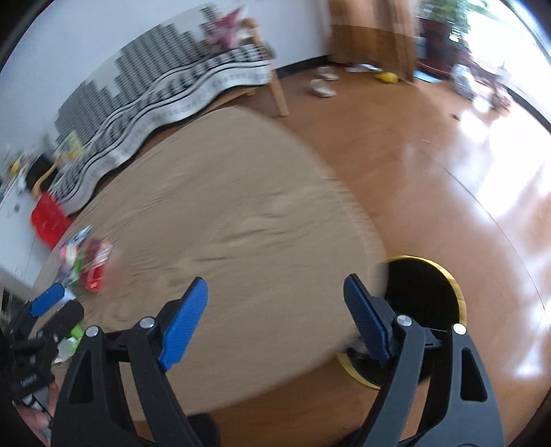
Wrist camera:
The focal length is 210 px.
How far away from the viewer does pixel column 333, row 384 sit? 43.9 cm
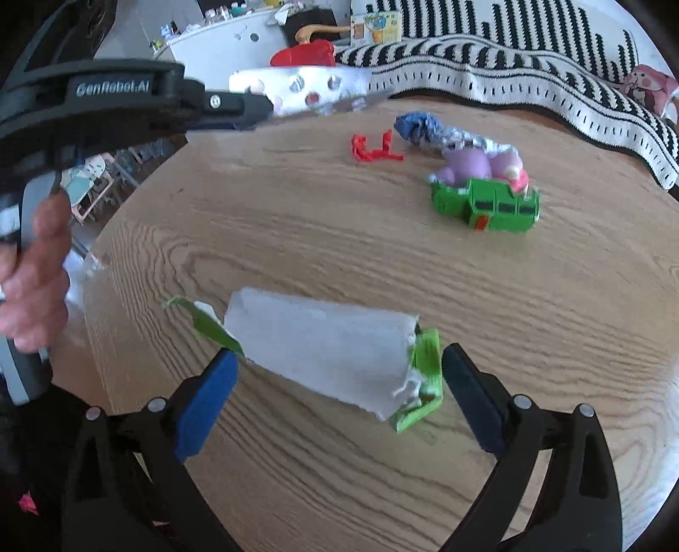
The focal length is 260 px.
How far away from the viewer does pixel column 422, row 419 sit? 11.2 cm
